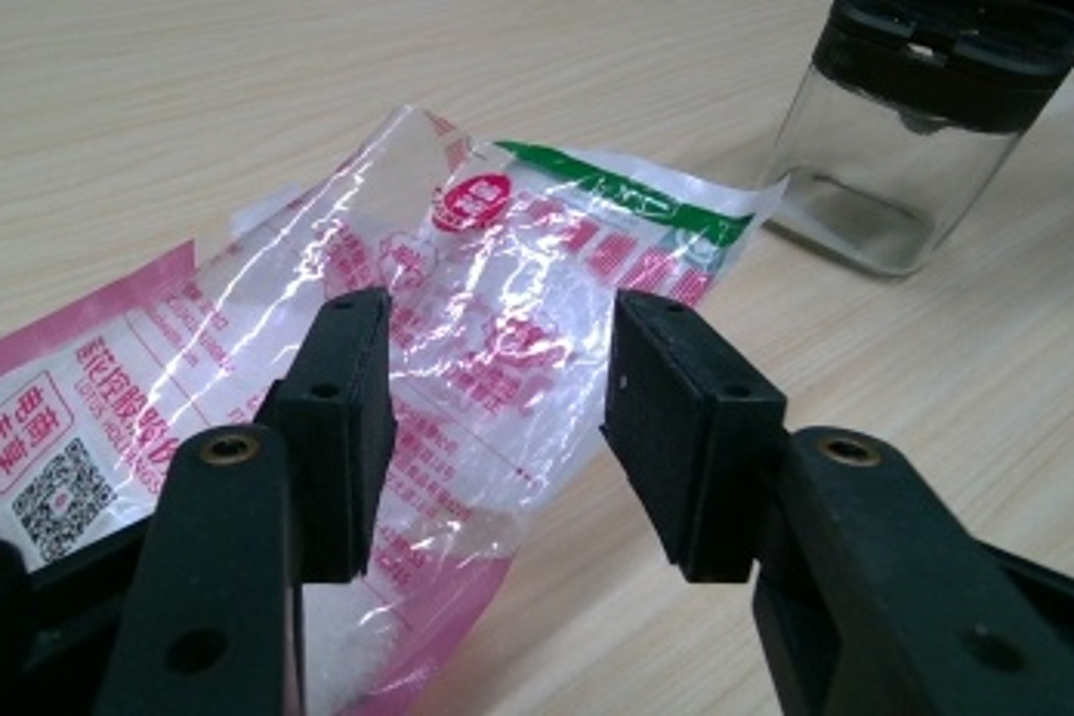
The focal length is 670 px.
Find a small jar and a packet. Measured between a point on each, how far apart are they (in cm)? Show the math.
Small jar: at (942, 60), depth ≈ 21.6 cm
Packet: at (498, 229), depth ≈ 19.8 cm
Difference across the image ≈ 15.8 cm
Depth difference = 21.6 − 19.8 = 1.8 cm
Straight-line distance = √(difference across the image² + depth difference²) = √(15.8² + 1.8²) = 15.9 cm
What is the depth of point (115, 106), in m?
0.316
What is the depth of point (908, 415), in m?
0.216
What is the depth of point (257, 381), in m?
0.162
